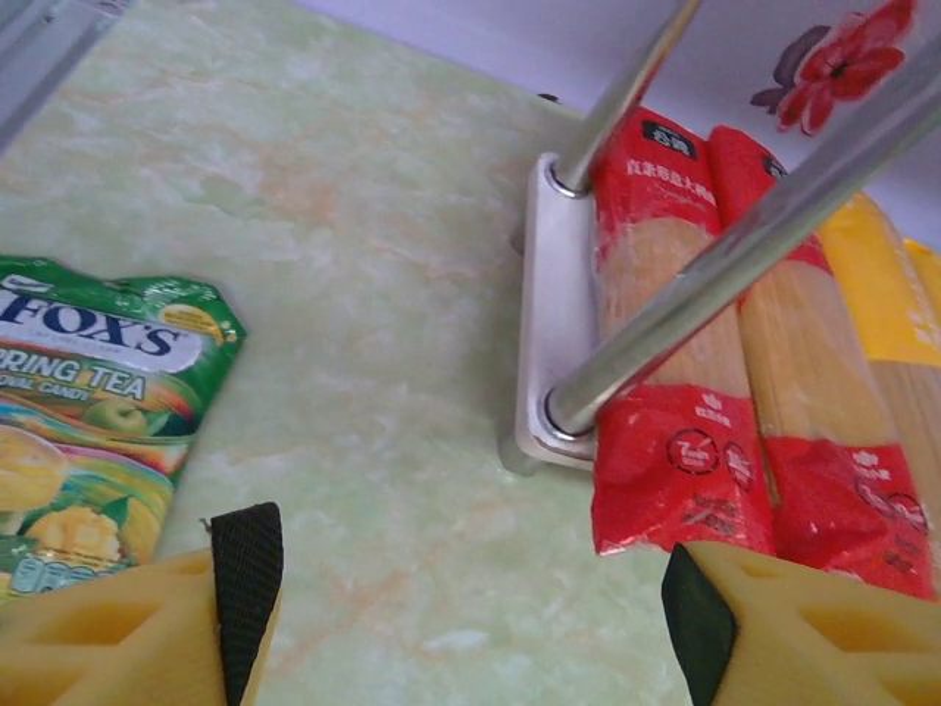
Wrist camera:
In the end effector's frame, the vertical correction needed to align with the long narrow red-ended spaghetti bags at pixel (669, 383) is 6.3 cm down.
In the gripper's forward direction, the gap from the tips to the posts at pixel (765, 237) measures 8.4 cm.
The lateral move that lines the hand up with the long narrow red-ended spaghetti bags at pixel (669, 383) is 8.4 cm right.
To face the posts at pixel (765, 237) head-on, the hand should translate 7.7 cm right and 2.4 cm up.
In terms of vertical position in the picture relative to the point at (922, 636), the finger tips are further up.
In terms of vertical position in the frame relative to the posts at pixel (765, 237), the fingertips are further down.
